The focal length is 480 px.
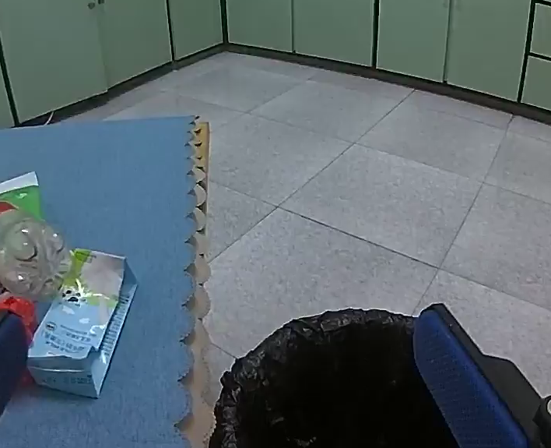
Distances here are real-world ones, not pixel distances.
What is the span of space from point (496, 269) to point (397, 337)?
2.199ft

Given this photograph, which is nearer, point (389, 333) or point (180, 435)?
point (180, 435)

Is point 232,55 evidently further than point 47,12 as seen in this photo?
Yes

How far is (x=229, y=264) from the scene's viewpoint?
118.2 cm

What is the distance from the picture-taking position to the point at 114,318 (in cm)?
34.5

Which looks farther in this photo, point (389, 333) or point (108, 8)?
point (108, 8)

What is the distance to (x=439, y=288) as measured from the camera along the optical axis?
1.106 meters

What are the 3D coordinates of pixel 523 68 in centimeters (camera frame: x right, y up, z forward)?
(109.5, 63.3, 180.2)

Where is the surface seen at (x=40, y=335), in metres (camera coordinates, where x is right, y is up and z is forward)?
(-0.161, -0.082, 0.300)

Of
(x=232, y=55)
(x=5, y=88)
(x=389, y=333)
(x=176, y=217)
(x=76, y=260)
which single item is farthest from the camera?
(x=232, y=55)

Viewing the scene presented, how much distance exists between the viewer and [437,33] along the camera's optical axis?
1948mm

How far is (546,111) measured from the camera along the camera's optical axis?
183.0 cm

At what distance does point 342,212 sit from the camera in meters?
1.365

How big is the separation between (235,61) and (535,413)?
263.3 centimetres

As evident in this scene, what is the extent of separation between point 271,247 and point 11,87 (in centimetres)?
127.7

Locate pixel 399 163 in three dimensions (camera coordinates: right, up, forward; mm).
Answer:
(423, 198, 1581)

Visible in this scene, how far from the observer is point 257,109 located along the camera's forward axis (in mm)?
1968

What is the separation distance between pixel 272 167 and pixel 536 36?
1270 mm

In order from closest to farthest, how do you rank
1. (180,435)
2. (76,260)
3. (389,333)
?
(180,435) < (76,260) < (389,333)

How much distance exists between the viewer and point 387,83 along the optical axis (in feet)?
7.277

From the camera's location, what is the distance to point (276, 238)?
4.159ft

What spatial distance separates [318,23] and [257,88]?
0.500m

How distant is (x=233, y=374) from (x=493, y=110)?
1.865 metres
